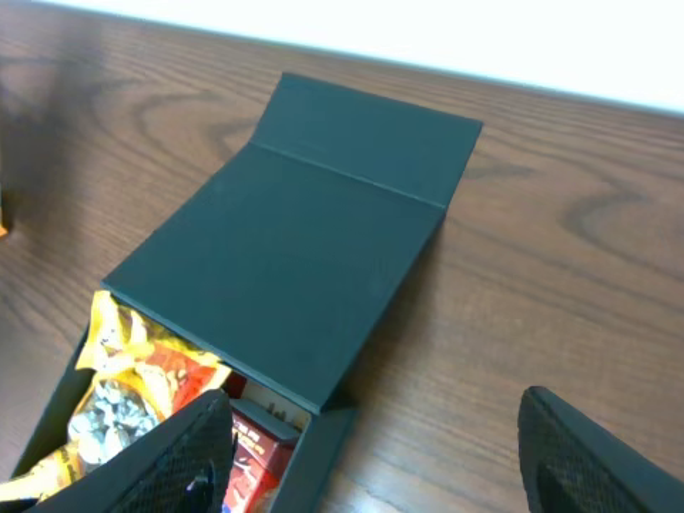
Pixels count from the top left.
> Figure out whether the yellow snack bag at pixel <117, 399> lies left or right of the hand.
left
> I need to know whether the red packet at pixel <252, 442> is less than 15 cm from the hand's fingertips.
no
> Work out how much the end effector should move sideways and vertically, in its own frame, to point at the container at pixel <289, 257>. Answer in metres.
left by 0.060 m and down by 0.074 m
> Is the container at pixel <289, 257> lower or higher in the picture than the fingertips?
higher
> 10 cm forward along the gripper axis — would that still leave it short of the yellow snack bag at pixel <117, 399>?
yes
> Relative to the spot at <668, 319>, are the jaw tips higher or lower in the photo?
lower
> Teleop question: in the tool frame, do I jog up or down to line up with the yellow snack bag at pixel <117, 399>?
down
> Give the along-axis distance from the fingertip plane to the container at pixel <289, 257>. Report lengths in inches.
9.5 in
